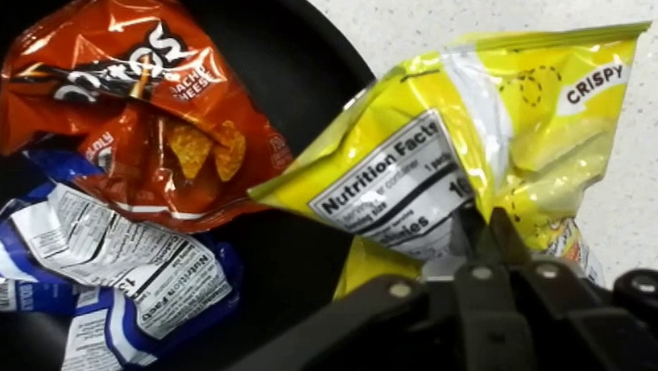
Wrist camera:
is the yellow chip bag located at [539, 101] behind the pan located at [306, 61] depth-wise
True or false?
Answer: False
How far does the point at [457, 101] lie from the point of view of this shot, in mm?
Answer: Approximately 156 mm
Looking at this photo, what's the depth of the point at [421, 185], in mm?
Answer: Approximately 163 mm
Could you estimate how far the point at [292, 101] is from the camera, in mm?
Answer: Approximately 333 mm
